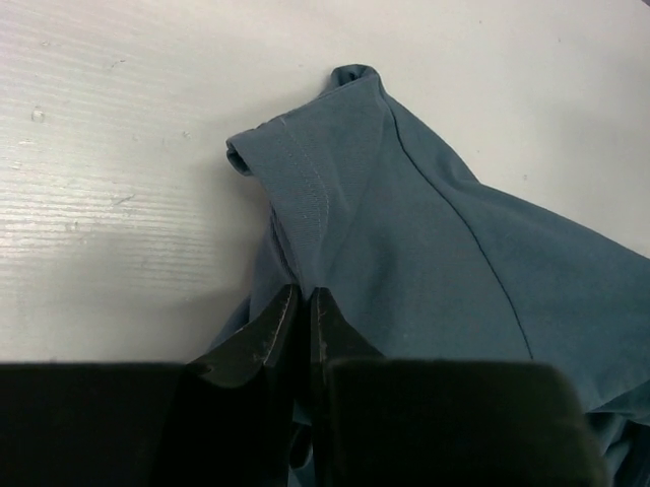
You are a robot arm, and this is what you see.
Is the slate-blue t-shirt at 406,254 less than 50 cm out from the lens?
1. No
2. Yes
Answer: 2. Yes
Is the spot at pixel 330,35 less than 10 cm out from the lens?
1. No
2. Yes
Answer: 1. No
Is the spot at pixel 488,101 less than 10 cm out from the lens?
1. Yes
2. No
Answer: 2. No
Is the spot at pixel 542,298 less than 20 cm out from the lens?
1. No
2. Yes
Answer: 1. No
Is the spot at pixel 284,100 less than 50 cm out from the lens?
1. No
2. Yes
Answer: 2. Yes
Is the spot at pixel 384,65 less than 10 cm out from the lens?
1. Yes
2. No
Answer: 2. No
